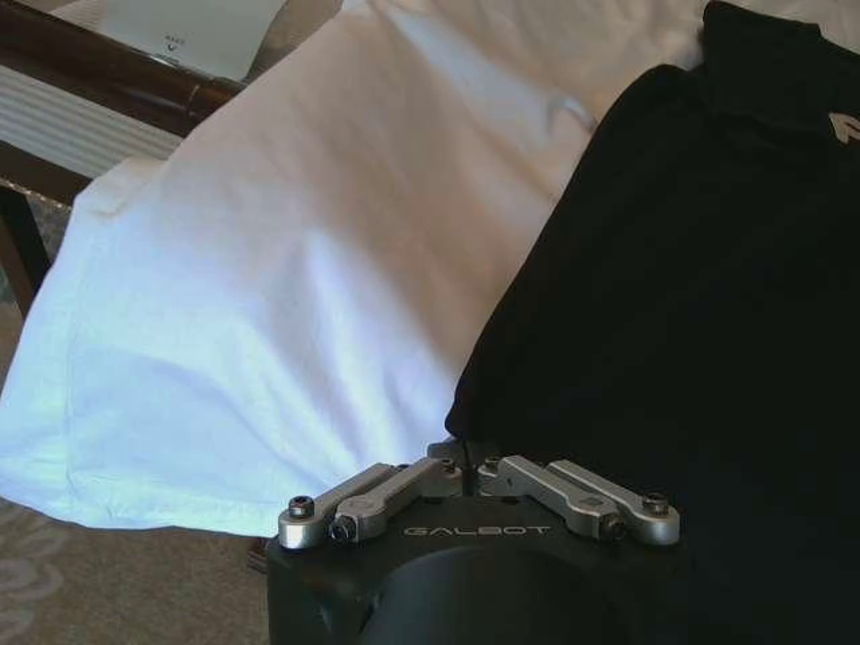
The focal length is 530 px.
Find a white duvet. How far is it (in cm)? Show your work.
Position in the image: (297, 297)
Endpoints: (187, 138), (478, 332)
Span in pixels = sqrt((478 - 187)^2 + (332 - 138)^2) = 350 px
Physical span: about 16.9 cm
Distance from the camera = focal length * physical span / span in pixels = 530 * 16.9 / 350 = 25.6 cm
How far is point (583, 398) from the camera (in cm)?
25.8
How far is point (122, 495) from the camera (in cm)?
26.5
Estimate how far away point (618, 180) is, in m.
0.340
